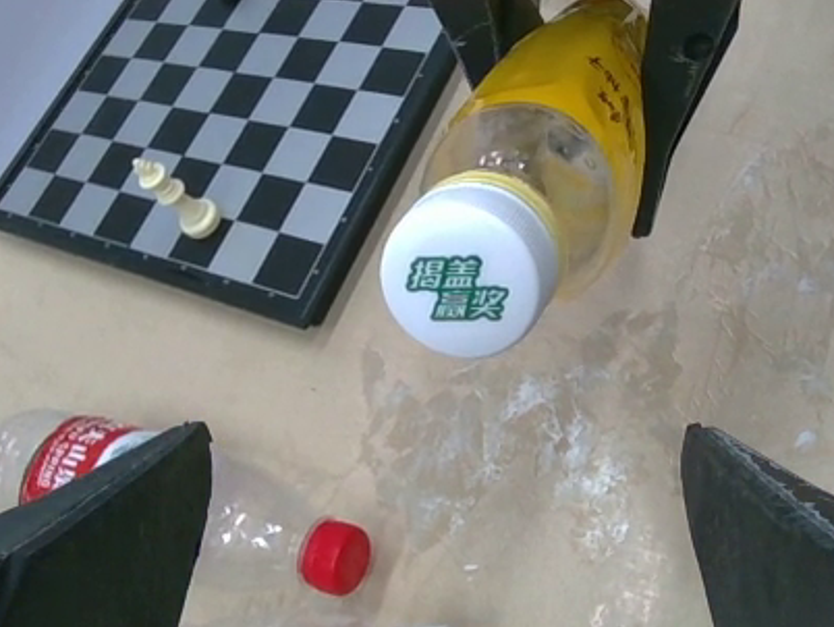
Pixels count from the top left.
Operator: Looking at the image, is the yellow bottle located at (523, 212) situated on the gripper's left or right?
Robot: Right.
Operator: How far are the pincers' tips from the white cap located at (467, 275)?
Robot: 3.2 cm.
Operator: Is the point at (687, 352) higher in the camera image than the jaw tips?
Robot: Yes.
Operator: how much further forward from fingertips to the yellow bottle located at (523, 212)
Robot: 2.8 cm.
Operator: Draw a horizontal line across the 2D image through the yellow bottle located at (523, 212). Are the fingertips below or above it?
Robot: Below.
